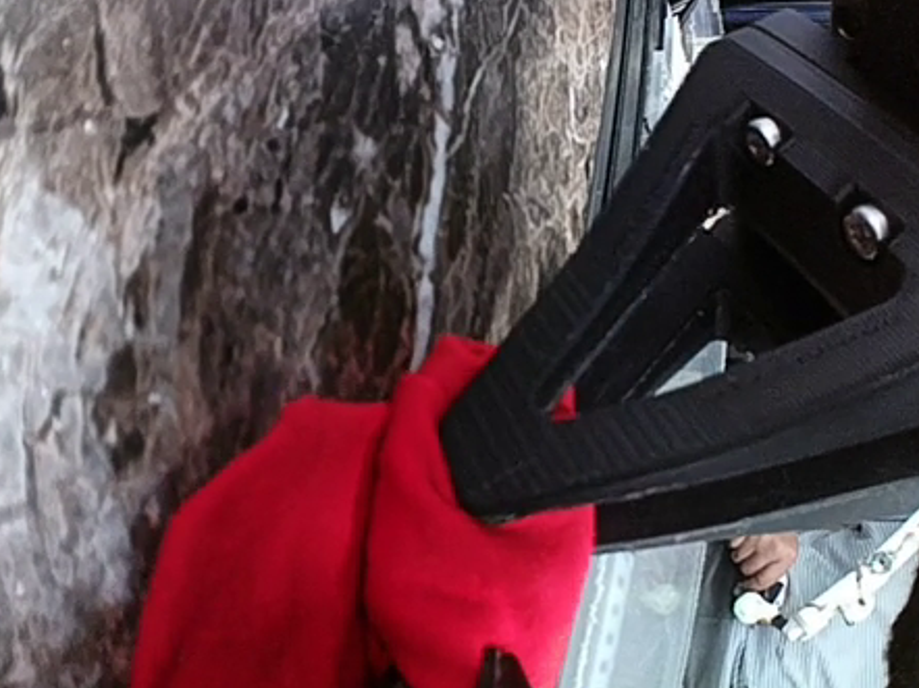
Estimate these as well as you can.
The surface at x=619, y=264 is 3.1 cm above the table.
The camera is 5.3 cm above the table.
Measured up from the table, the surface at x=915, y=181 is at 7.2 cm.
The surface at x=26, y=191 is 0.0 cm above the table.
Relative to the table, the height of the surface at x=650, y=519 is 3.6 cm.
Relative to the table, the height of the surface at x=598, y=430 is 3.1 cm.
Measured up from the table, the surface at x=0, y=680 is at 0.0 cm.
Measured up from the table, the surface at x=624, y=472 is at 3.5 cm.
